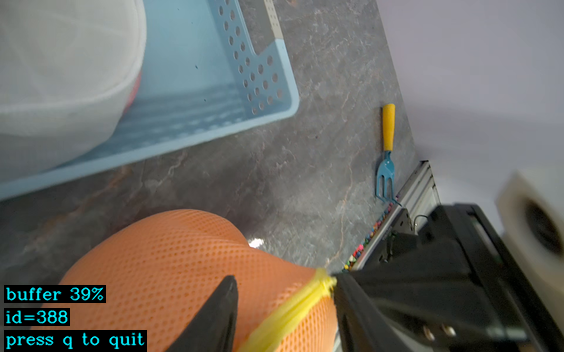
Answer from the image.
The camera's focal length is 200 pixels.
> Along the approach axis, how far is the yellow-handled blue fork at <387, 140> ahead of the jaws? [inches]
roughly 14.1 in
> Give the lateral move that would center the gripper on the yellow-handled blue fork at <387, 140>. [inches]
right: 8.9 in
